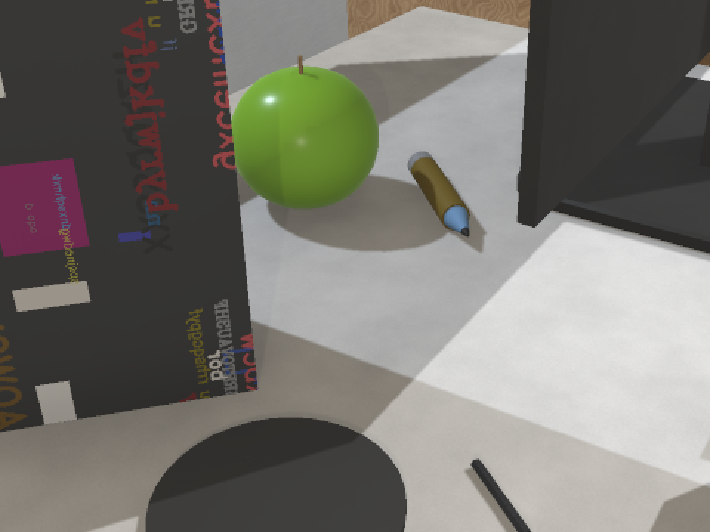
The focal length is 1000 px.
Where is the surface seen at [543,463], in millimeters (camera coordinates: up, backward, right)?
(-78, -396, 75)

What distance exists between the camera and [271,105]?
0.53 m

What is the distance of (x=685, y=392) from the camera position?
0.43 metres

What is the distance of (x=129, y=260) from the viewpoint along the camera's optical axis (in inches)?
15.49

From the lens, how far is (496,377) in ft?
1.45

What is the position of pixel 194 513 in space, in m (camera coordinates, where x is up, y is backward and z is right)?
(-0.091, -0.375, -0.059)

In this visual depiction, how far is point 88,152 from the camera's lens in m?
0.37

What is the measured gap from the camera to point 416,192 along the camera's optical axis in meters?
0.59

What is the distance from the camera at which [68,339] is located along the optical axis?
406mm

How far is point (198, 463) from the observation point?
0.40 meters

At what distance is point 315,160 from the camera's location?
0.53 m
